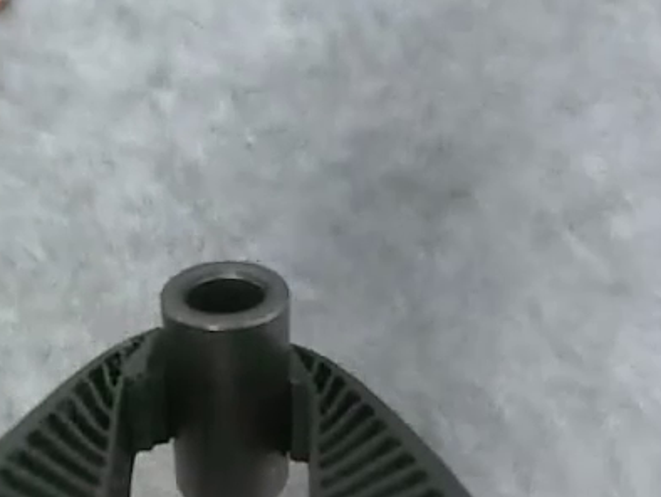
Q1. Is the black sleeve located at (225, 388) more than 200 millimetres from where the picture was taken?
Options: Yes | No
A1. No

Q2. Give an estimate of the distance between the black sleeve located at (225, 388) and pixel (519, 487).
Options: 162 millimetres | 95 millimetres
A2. 162 millimetres

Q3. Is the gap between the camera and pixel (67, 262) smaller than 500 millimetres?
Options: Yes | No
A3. Yes

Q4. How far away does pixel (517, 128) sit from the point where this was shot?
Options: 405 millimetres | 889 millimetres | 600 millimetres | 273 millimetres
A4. 273 millimetres

